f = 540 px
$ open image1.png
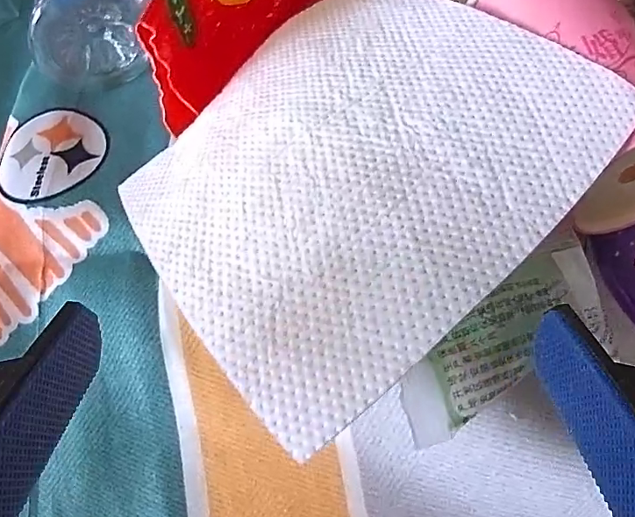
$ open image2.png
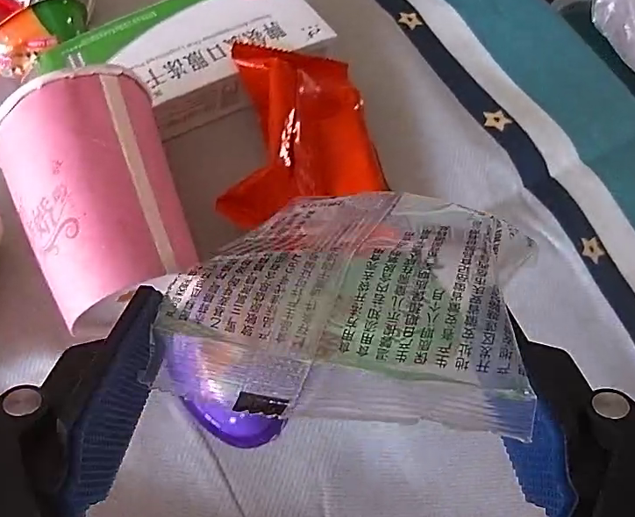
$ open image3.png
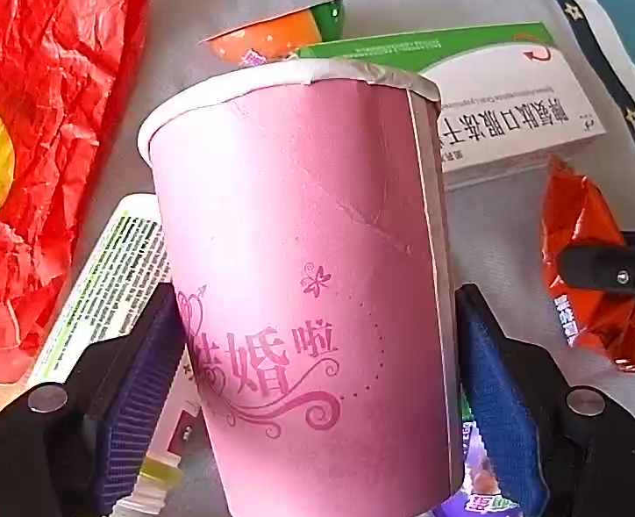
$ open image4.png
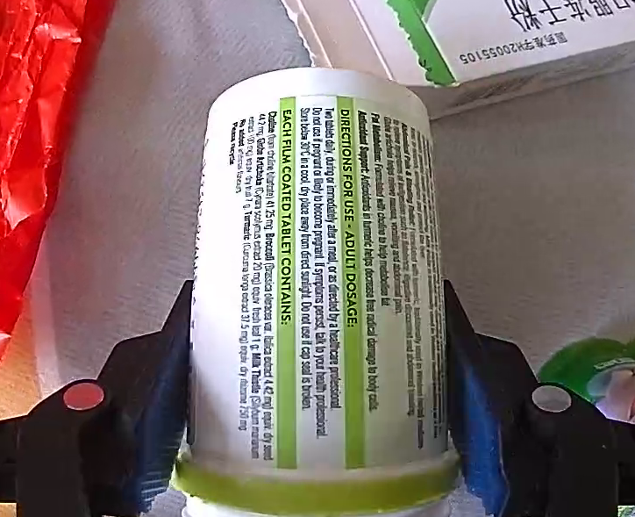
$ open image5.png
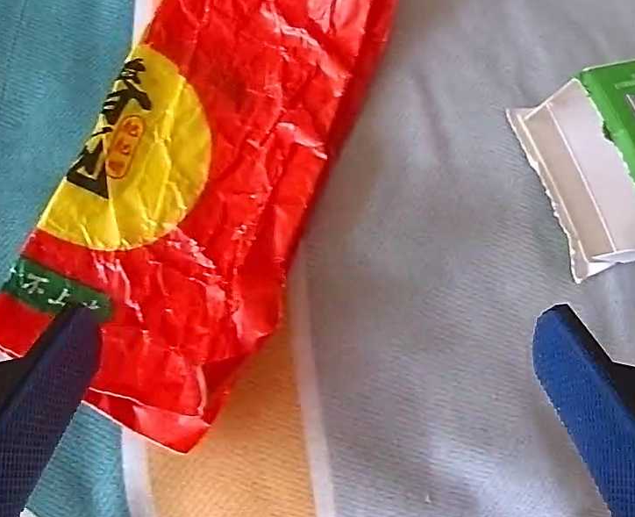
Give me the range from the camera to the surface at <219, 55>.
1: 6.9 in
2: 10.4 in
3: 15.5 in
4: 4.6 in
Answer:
1
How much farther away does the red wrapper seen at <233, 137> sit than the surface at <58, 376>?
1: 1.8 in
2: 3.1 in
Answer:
2
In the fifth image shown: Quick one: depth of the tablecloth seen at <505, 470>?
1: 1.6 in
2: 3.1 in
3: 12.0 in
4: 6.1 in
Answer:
4
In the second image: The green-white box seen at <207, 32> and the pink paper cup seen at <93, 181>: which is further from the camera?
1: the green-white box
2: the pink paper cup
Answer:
1
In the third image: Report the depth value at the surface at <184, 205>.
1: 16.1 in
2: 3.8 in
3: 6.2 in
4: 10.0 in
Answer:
2
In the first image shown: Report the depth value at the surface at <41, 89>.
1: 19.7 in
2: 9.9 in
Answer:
2
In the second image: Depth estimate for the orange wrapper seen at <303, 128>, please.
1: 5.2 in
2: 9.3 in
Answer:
2
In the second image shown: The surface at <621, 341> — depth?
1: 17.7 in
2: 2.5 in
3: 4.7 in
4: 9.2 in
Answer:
4
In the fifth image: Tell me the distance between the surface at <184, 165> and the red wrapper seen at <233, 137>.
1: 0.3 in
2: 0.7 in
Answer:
2
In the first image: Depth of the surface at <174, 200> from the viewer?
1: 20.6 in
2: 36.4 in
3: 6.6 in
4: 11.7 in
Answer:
3
